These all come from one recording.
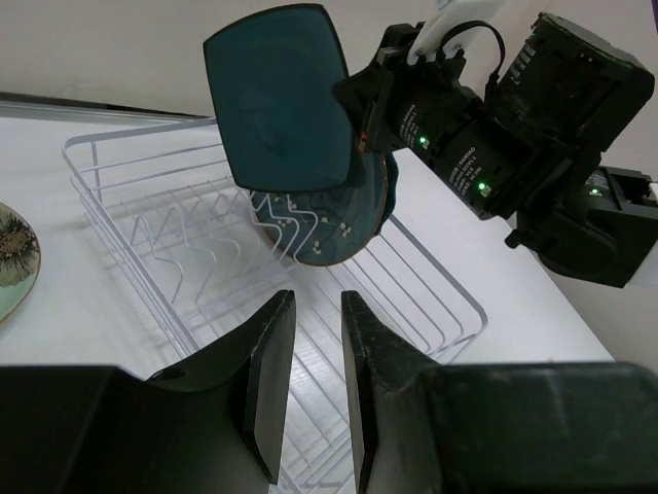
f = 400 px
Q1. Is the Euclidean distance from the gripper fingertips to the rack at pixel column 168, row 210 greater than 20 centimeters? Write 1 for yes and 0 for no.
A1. 1

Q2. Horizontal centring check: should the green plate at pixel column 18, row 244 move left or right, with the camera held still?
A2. Right

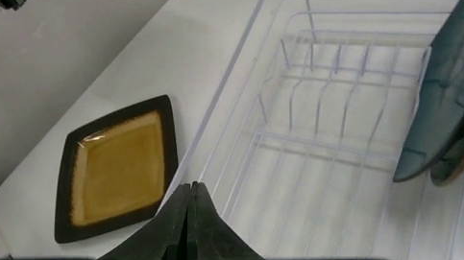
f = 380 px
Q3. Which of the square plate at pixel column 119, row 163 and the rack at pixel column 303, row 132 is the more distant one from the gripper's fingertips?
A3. The square plate

